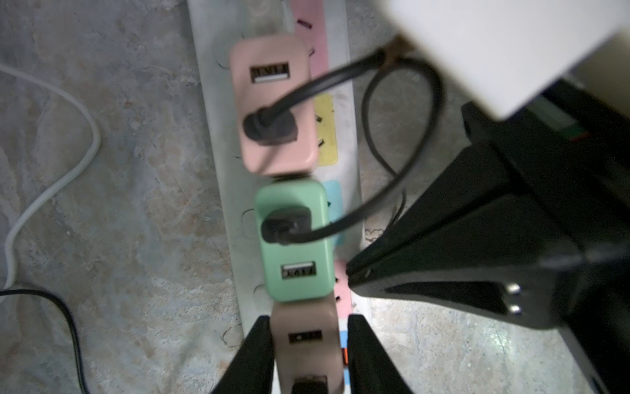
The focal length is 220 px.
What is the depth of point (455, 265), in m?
0.075
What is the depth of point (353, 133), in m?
0.127
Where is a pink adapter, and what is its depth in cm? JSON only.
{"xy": [270, 69], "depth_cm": 7.3}
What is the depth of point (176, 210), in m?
0.150
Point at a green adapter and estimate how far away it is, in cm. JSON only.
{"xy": [289, 203], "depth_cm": 7.7}
